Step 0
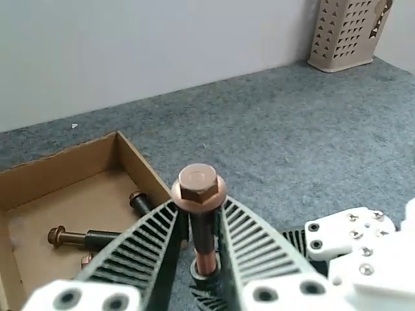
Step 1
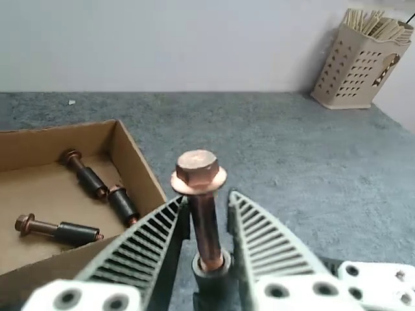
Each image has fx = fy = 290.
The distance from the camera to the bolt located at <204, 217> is 11.2 centimetres.
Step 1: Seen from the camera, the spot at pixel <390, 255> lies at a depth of 35.4 centimetres.
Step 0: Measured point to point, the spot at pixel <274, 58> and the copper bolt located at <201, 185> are 56.6 centimetres apart.
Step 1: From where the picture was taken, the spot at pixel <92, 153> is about 36.0 centimetres away.
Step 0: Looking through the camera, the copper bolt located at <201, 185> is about 10.3 centimetres away.
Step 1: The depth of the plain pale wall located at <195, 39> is 48.2 centimetres.
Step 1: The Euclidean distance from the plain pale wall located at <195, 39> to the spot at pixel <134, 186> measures 28.2 centimetres.
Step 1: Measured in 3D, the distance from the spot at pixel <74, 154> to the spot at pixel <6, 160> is 6.5 centimetres.
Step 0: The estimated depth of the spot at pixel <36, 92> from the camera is 42.7 centimetres.
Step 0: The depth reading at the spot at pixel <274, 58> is 60.9 centimetres.
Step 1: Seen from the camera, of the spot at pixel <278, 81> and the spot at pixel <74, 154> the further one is the spot at pixel <278, 81>.
